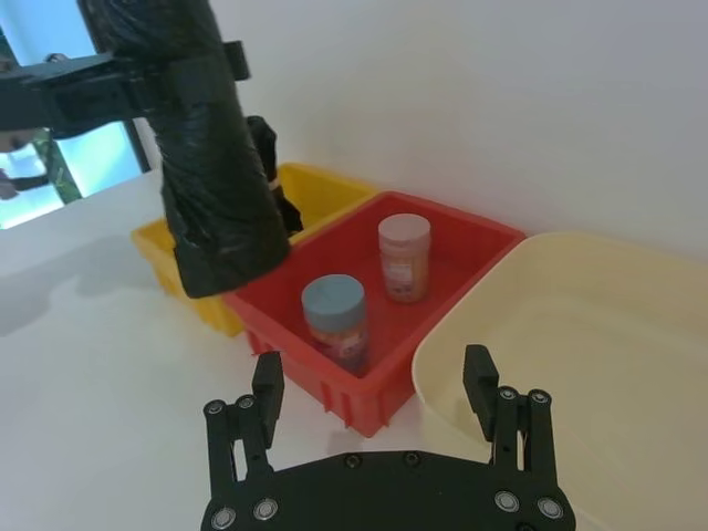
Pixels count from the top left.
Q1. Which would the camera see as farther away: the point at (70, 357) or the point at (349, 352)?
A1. the point at (70, 357)

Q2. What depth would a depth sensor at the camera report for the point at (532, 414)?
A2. 14.2 centimetres

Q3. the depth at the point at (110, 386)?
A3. 40.6 centimetres

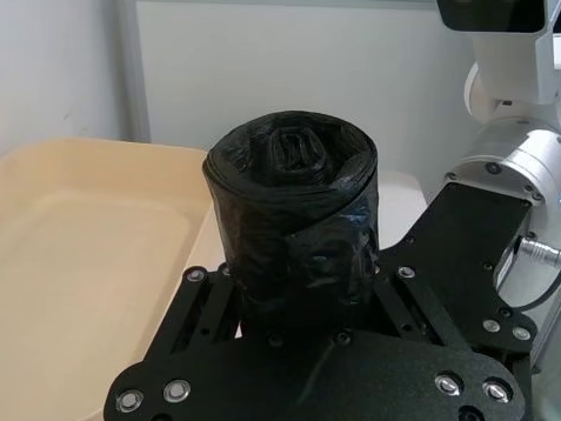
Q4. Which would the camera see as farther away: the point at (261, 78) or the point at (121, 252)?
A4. the point at (261, 78)

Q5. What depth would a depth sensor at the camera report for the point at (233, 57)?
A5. 75.8 centimetres

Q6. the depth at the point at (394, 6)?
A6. 69.0 centimetres

